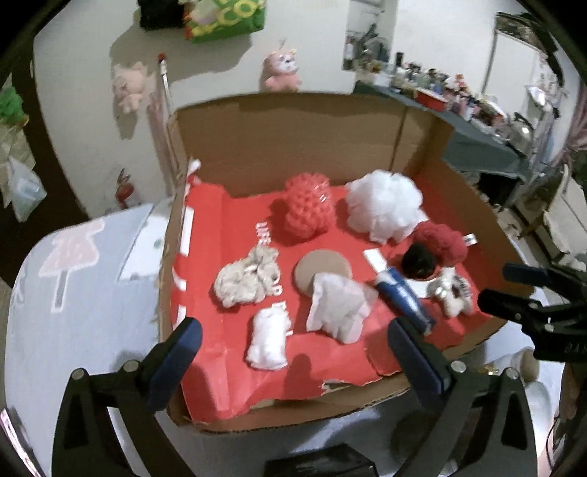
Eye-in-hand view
Query: How far is the point at <315, 282> from where the picture was taken? Round it.
Result: Approx. 19 cm
Query: Depth of the point at <416, 416> from the viewer? Round it.
Result: Approx. 14 cm
Query: Which is farther from the spot the photo was taken from, the point at <354, 117> or the point at <401, 363>?
Result: The point at <354, 117>
Query: Along the viewing direction, how far away is the point at <144, 326>? Round it.
Result: Approx. 18 cm
Query: How far does the point at <342, 353> lie from the point of view of this shot? Round it.
Result: Approx. 17 cm
